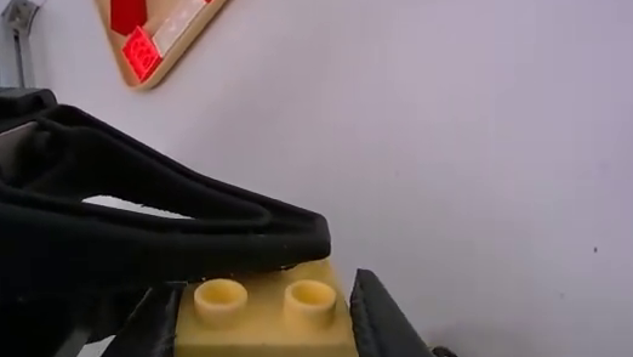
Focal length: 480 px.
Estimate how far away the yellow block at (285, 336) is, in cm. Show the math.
Real size ≈ 2.9 cm
Edges: (176, 336), (353, 336)
Size in the image = 353 - 176 = 177 px
Distance = focal length · real size / size in the image = 480 · 2.9 / 177 = 7.9 cm
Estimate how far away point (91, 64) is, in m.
0.539
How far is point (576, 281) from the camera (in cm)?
18.9
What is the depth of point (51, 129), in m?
0.110
